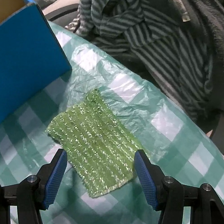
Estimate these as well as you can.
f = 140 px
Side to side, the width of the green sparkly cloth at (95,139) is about 72 mm.
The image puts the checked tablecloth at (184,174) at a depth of 134 mm.
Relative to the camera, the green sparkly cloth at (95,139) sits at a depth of 143 mm.
